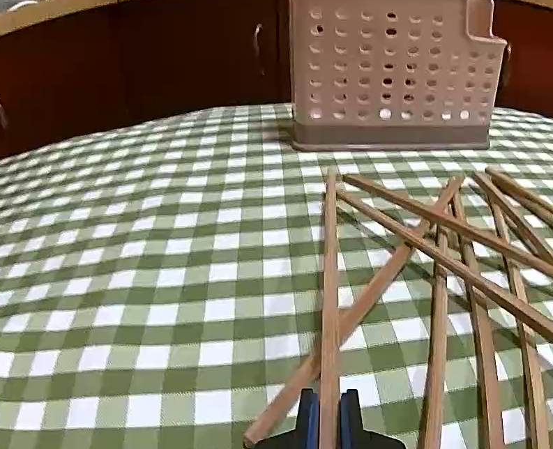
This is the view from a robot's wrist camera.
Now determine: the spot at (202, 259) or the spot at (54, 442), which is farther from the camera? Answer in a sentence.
Of the two, the spot at (202, 259) and the spot at (54, 442), the farther is the spot at (202, 259).
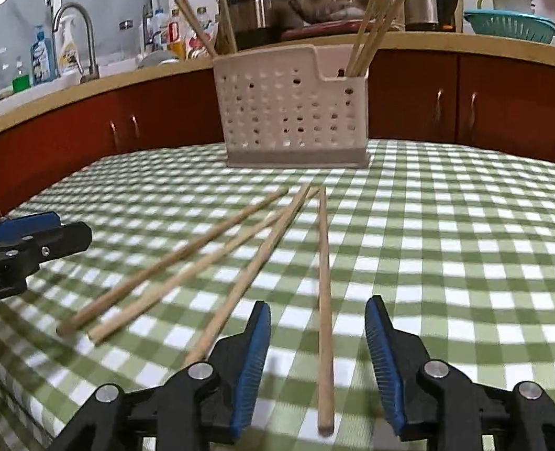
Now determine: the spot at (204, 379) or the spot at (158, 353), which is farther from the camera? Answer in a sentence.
Of the two, the spot at (204, 379) and the spot at (158, 353), the farther is the spot at (158, 353).
